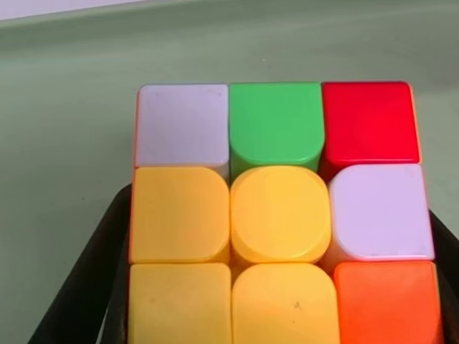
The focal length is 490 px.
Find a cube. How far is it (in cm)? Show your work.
Position in the image: (280, 224)
Endpoints: (231, 215), (330, 215)
Size in the image = 330 - 231 = 99 px
True size ≈ 2.0 cm
Distance = focal length * true size / size in the image = 490 * 2.0 / 99 = 9.9 cm
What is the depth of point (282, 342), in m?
0.09
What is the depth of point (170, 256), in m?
0.10
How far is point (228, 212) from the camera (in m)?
0.10
